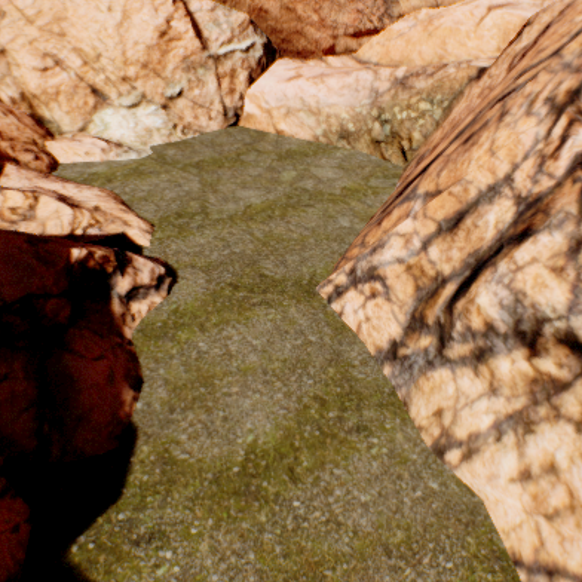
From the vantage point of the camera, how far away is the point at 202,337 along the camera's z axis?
8.24 m

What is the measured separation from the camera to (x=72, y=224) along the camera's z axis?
1020 cm

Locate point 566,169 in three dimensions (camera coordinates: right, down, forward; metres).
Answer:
(3.48, -1.54, 5.66)

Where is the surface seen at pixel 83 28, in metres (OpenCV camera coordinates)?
(-6.33, -8.10, 14.34)

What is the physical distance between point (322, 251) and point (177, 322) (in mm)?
3849

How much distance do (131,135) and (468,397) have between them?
40.3 ft

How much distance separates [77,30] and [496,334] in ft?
49.3

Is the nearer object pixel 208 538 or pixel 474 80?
pixel 208 538

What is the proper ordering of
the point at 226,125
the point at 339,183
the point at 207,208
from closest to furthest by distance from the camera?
the point at 207,208 < the point at 339,183 < the point at 226,125

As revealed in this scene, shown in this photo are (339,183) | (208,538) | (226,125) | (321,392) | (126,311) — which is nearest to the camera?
(208,538)

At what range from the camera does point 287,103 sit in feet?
52.5

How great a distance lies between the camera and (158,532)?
228 inches

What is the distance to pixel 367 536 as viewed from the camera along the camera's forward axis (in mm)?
5963

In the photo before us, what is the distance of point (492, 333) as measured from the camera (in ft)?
20.1

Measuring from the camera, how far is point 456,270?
7023 millimetres

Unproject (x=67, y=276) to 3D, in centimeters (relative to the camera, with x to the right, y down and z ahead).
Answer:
(-347, -27, 769)

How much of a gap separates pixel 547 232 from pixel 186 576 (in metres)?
5.64

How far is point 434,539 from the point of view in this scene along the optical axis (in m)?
6.00

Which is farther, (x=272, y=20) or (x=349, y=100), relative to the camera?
(x=272, y=20)

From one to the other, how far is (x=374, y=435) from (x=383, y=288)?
2496 millimetres

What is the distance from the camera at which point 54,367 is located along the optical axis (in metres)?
7.13

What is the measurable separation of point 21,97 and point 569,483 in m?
15.8

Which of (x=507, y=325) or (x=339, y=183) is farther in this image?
(x=339, y=183)
